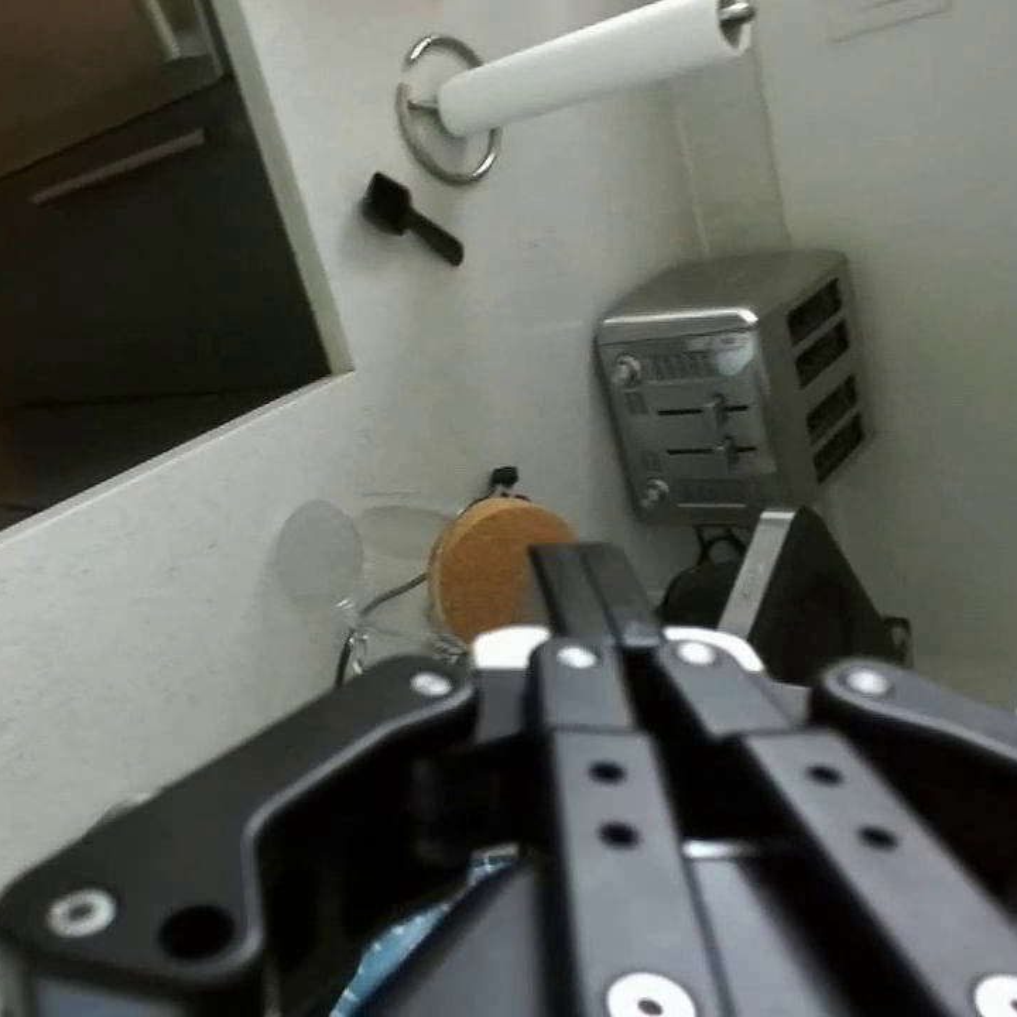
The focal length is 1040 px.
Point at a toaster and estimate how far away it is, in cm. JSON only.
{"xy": [722, 382], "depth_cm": 105.0}
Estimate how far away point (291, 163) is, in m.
0.856
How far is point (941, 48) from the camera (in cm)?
101.6
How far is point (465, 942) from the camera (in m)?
0.087
